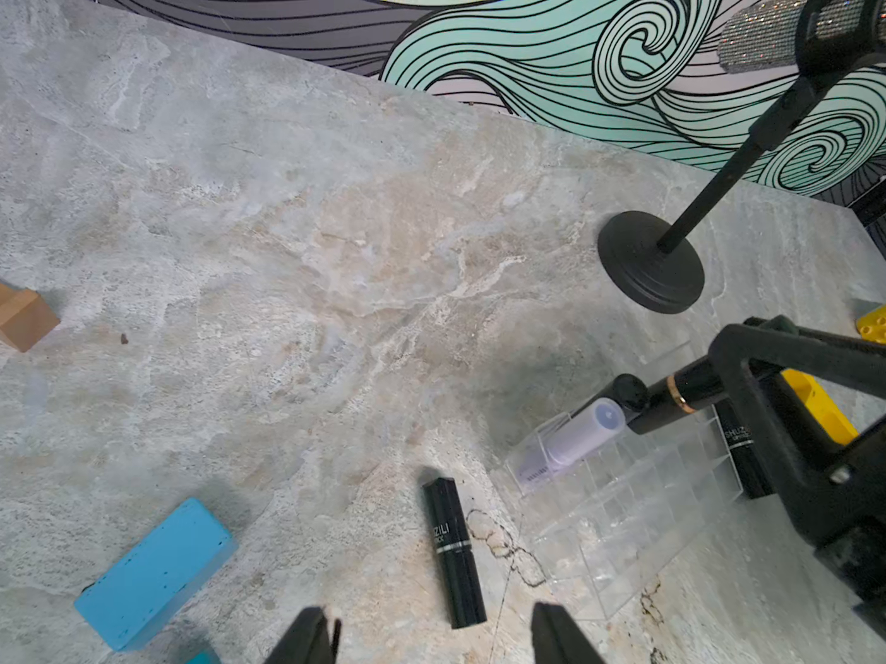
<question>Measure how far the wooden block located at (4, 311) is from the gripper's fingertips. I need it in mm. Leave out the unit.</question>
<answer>268</answer>
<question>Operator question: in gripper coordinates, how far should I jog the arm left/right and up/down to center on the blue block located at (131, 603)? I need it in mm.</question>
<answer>127 to the left, 70 down</answer>
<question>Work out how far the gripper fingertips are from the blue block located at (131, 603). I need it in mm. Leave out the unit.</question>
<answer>157</answer>
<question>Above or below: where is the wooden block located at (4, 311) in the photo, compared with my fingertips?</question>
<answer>above</answer>
